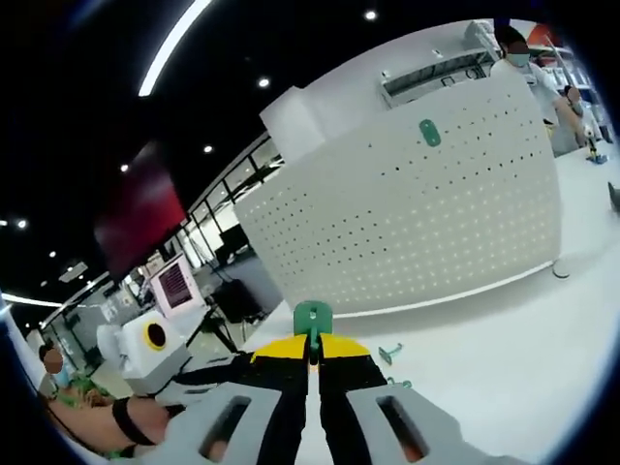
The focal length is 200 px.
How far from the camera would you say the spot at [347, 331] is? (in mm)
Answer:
430 millimetres
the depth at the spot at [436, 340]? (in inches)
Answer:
11 inches
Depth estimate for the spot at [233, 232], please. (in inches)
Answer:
114 inches
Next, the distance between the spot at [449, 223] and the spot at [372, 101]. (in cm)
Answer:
259 centimetres
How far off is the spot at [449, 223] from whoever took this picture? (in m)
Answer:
0.29 metres
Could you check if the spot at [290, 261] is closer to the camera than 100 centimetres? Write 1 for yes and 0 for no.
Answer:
1
